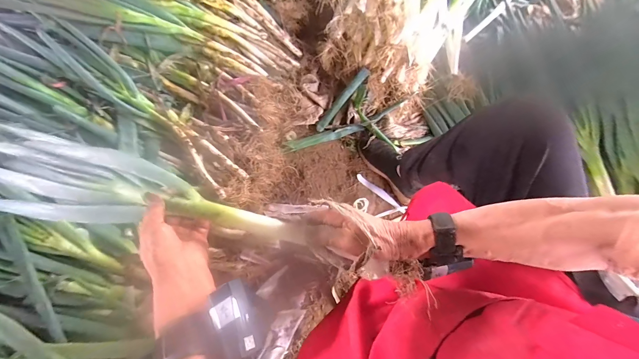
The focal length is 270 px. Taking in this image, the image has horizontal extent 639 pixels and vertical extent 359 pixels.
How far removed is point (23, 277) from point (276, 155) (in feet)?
2.001

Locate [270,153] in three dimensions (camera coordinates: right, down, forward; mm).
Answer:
(-150, -80, 818)

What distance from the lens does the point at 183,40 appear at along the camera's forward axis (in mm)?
817

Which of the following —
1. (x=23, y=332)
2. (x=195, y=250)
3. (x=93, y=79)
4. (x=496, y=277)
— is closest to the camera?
(x=195, y=250)

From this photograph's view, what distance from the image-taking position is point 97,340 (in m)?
0.551

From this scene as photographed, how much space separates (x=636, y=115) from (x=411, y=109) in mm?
578

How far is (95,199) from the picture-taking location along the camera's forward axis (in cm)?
41.4

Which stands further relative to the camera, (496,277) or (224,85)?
(224,85)

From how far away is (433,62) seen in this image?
3.160 feet

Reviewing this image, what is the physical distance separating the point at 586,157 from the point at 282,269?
894 millimetres

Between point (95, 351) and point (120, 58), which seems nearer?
point (95, 351)

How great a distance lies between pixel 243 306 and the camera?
0.270 m

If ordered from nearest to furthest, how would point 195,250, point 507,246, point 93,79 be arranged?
point 507,246, point 195,250, point 93,79

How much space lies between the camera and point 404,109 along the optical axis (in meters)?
0.925

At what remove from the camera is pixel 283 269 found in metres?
0.723

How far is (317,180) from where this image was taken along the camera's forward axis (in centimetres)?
84.7

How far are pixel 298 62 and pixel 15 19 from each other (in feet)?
2.668

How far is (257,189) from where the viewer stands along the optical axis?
72.6 cm

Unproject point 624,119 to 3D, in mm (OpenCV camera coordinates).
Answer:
(834, -165, 737)

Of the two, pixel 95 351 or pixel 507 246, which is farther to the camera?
pixel 95 351

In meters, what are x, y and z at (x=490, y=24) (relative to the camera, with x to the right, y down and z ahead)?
(0.623, -0.568, 0.986)

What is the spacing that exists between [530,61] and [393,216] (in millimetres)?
738
